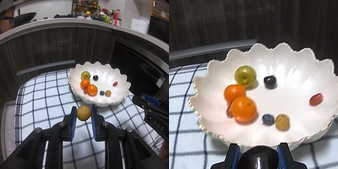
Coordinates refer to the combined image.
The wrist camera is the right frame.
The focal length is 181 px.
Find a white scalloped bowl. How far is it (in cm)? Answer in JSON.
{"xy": [331, 76], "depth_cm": 33.5}
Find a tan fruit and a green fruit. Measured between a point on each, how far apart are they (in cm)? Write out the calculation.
Tan fruit: at (282, 122), depth ≈ 30.0 cm
Green fruit: at (245, 75), depth ≈ 37.6 cm
Difference across the image ≈ 11.3 cm
Depth difference = 37.6 - 30.0 = 7.6 cm
Distance = √(difference across the image² + depth difference²) = √(11.3² + 7.6²) = 13.6 cm
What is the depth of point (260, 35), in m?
0.710
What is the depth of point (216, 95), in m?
0.369
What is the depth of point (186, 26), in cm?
63.8
